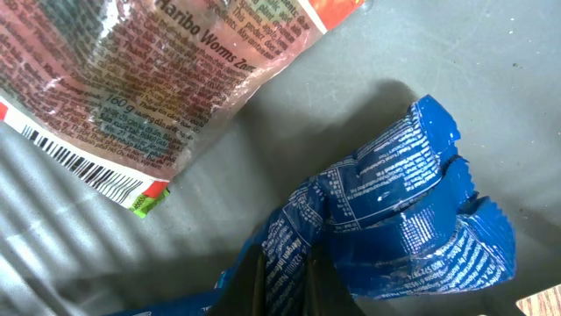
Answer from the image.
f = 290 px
### What's the distance to point column 332, row 303 from the camera position in m? Round it.
0.06 metres

### Out of point column 39, row 220 and point column 310, row 303, which is closer in?
Point column 310, row 303

### What's the front-to-back distance from point column 315, row 291 to point column 520, row 131, relative to the camera in m? Round it.
0.05 metres

### quick q: point column 21, row 204 under 0.2 metres from the cam? Reply YES or NO.
YES

### How far is point column 271, row 303 from where the picture was taken in m? Round it.
0.07 metres

### Estimate, in the real 3D scene, the distance from point column 310, row 303 to point column 21, row 204. (in m) Round it.
0.12 metres

